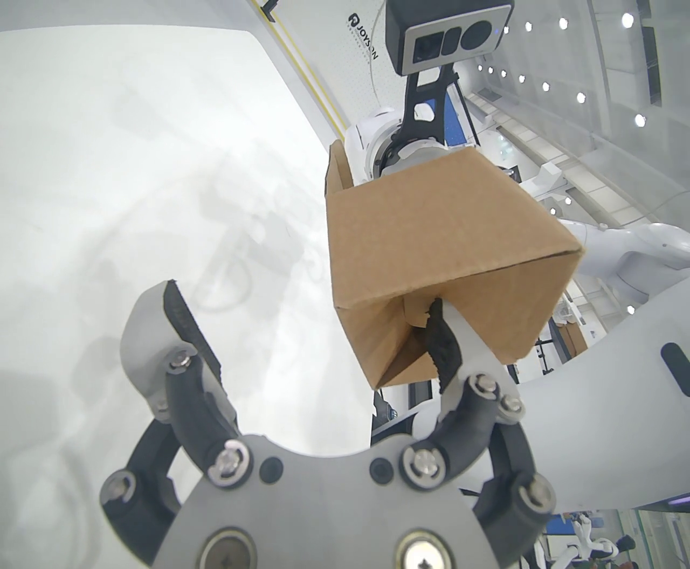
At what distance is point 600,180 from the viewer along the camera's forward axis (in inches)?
161.16

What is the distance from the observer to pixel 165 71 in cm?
27.8

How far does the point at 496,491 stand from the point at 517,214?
84 mm

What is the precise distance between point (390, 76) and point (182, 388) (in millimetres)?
3042

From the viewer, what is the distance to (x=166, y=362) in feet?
0.234

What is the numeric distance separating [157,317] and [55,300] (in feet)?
0.451

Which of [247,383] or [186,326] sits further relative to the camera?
[247,383]

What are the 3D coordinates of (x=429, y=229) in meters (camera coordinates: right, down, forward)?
(0.036, -0.021, 0.093)

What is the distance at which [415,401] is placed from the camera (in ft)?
6.577

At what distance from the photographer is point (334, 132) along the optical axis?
2.644m

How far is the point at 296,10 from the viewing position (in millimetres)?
2119

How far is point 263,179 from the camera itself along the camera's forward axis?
1.236 feet

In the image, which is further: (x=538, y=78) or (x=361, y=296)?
(x=538, y=78)

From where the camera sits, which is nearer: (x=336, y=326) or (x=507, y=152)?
(x=336, y=326)

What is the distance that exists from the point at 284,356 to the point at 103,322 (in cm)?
17.8

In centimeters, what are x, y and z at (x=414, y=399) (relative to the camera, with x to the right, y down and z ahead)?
(67.2, 87.8, 202.9)

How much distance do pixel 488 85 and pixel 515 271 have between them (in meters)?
7.655

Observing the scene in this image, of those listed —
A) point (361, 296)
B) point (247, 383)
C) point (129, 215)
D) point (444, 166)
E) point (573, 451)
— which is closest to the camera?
point (361, 296)

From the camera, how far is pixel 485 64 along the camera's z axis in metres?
5.083

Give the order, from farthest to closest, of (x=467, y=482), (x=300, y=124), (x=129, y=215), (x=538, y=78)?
(x=538, y=78) → (x=300, y=124) → (x=467, y=482) → (x=129, y=215)

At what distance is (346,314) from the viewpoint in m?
0.089

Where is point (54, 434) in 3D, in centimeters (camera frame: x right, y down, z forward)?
(-15.2, 8.0, 12.8)

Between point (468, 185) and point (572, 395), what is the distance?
0.449 meters
